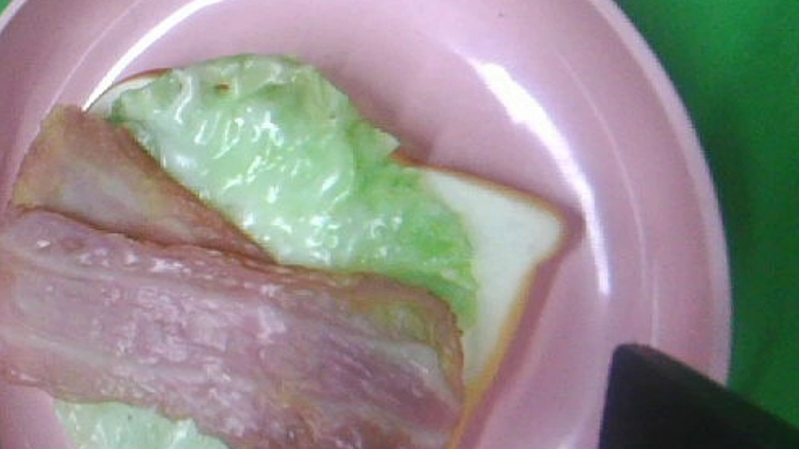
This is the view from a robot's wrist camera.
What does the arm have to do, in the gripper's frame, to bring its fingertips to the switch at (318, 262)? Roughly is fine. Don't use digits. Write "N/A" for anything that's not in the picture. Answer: N/A
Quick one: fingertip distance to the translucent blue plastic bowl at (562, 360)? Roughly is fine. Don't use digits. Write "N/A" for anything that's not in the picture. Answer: N/A
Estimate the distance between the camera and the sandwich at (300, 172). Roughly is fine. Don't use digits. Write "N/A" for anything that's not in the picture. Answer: twenty centimetres
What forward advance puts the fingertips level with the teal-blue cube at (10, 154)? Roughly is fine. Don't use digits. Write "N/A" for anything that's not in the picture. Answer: N/A
